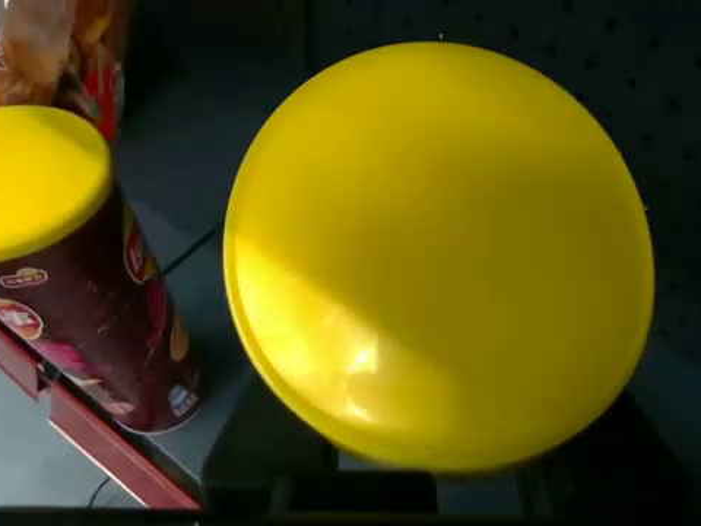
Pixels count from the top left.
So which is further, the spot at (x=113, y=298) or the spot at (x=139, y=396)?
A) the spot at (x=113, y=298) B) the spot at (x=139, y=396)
B)
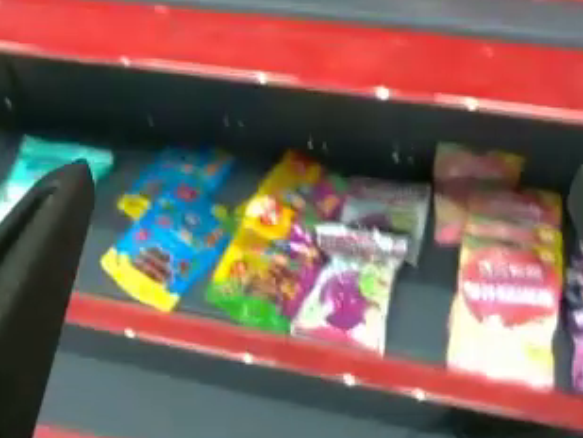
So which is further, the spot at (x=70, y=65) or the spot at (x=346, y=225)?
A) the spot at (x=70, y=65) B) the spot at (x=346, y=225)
A)
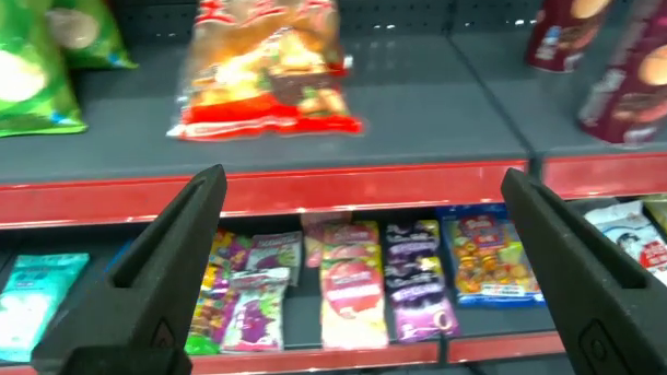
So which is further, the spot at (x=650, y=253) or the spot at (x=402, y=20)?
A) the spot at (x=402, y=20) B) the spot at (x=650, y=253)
B)
